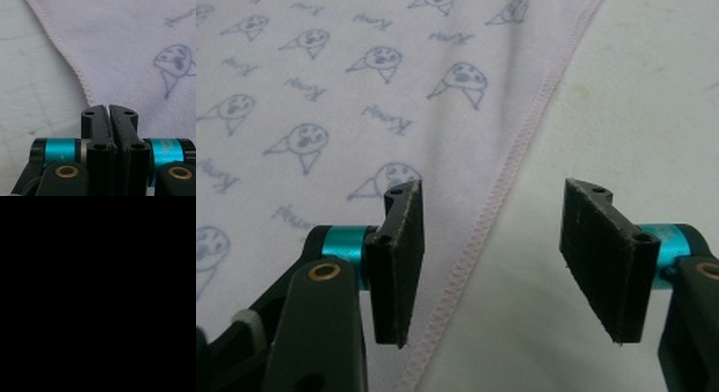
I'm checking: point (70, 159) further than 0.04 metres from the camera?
Yes.
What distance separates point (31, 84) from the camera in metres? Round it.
That's 0.13 metres.
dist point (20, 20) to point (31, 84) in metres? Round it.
That's roughly 0.05 metres.
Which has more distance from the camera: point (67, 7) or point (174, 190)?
Point (67, 7) sits farther back.
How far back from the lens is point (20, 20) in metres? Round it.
Looks like 0.15 metres.
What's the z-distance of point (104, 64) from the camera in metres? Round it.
It's about 0.14 metres away.
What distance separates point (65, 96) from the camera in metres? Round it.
Point (65, 96) sits about 0.13 metres away.
